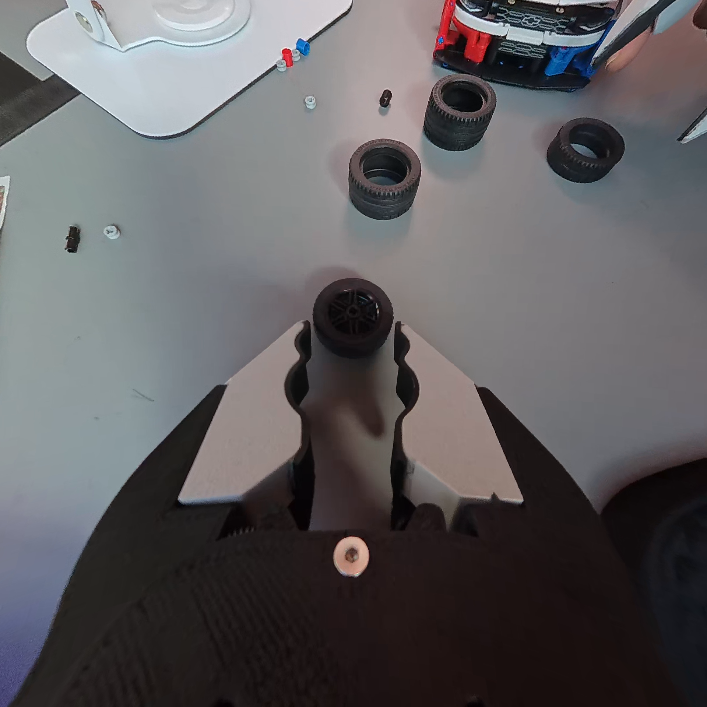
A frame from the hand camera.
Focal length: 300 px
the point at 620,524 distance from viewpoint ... 134mm
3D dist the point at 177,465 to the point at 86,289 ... 167mm
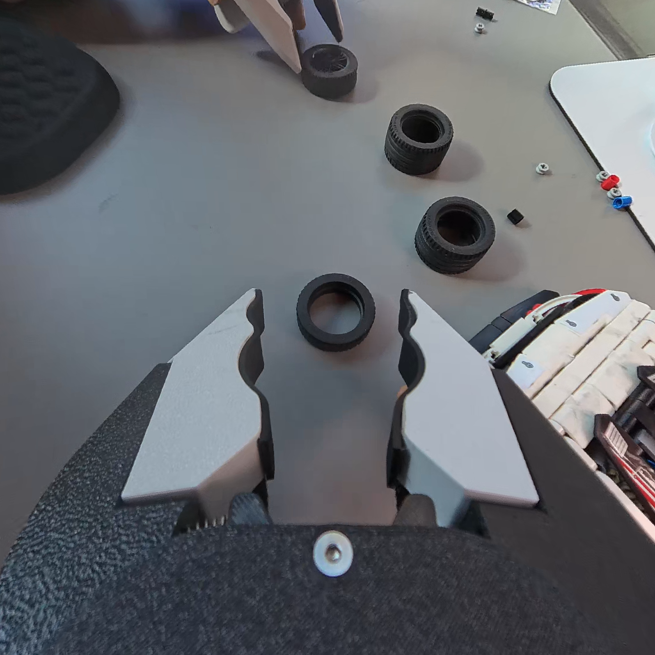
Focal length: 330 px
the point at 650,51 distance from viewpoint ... 294mm
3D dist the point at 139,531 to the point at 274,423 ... 112mm
